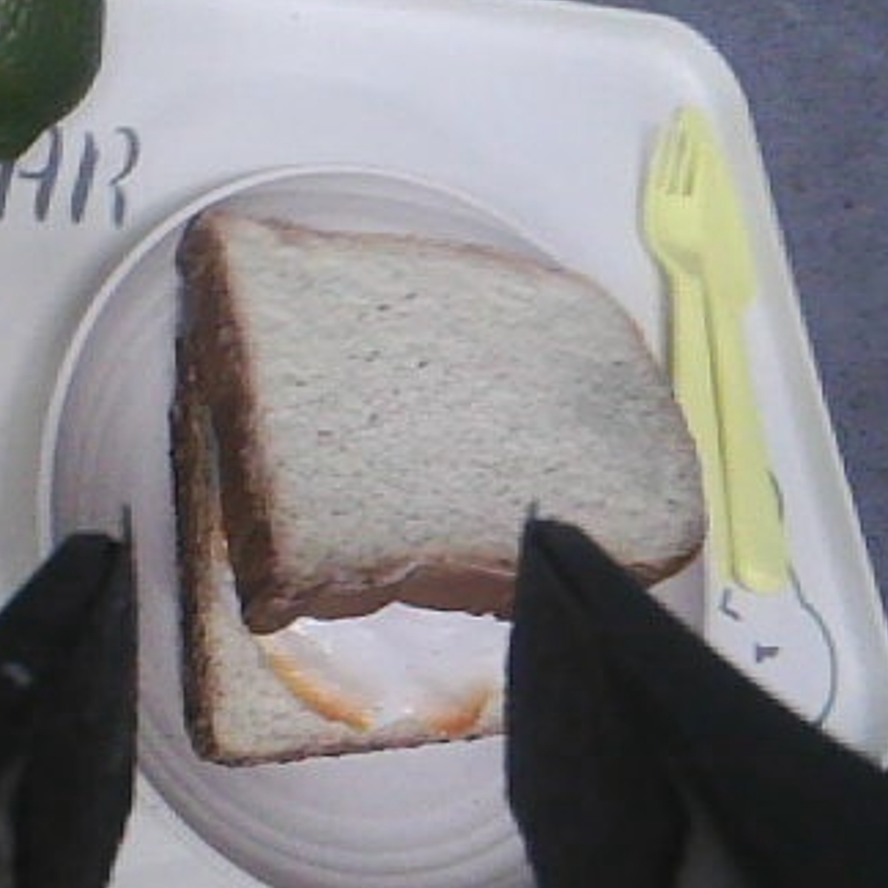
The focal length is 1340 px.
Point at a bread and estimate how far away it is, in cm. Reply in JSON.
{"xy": [387, 390], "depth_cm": 32.6}
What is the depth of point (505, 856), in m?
0.34
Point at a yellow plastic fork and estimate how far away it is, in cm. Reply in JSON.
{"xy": [692, 217], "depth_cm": 46.3}
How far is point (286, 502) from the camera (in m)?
0.29
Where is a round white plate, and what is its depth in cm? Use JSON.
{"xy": [393, 842], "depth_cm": 33.8}
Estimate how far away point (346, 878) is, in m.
0.33
